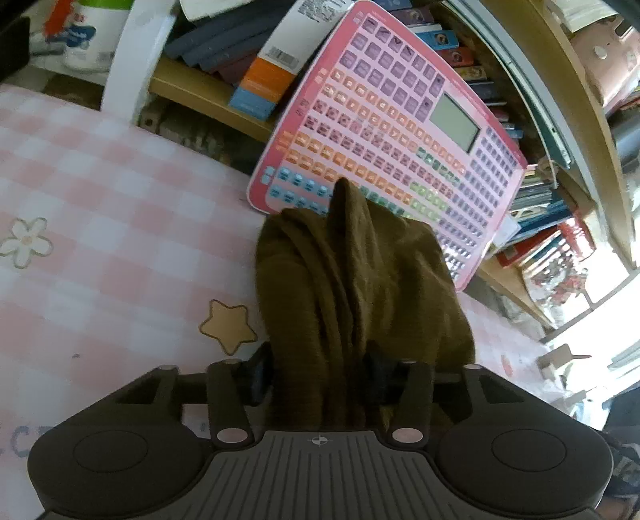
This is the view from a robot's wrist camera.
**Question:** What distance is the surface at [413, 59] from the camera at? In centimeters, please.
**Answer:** 21.0 cm or so.

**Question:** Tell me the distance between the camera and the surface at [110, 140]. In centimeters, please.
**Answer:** Approximately 18.2 cm.

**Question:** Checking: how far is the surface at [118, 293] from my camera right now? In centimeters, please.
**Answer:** 13.4 cm, roughly.

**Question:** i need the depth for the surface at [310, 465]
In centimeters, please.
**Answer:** Looks like 5.1 cm.

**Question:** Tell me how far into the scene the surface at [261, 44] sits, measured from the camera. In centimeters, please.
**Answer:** Looks like 22.8 cm.

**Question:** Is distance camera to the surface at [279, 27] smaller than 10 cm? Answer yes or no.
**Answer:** No.

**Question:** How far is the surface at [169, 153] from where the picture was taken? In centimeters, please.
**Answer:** That's 21.4 cm.

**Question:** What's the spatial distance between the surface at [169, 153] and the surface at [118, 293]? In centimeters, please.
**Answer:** The distance is about 14.0 cm.

